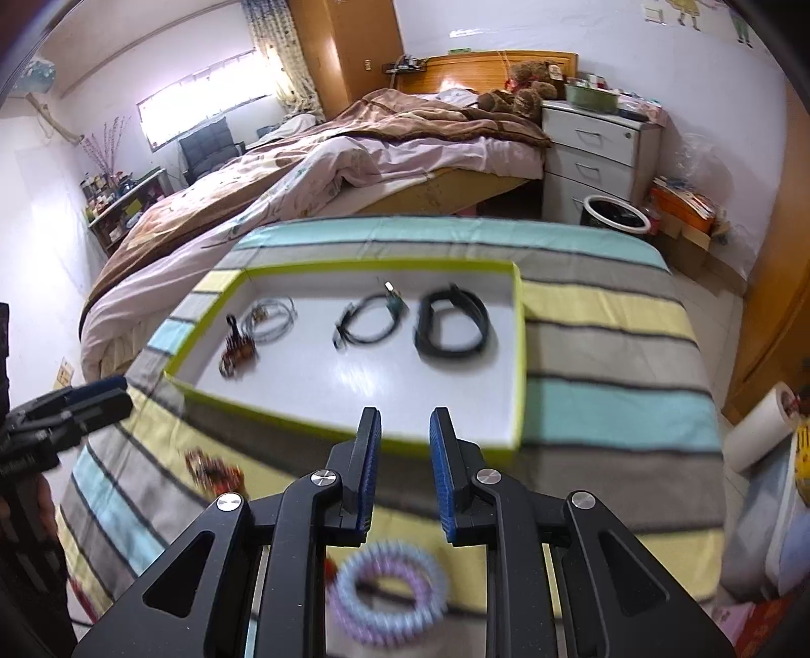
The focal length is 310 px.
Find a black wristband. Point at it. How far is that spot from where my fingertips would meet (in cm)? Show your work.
Where the fingertips would meet: at (405, 425), depth ≈ 12.9 cm
Black wristband: at (468, 302), depth ≈ 23.1 cm
Ahead = object depth − fingertip depth = 23.1 − 12.9 = 10.2 cm
Right of the fingertips ≈ 4.9 cm
Down from the fingertips ≈ -6.4 cm
Straight-line distance = √(ahead² + right² + down²) = √(10.2² + 4.9² + (-6.4)²) = 13.0 cm
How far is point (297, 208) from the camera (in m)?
0.674
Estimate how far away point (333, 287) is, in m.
0.290
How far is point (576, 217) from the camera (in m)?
1.047
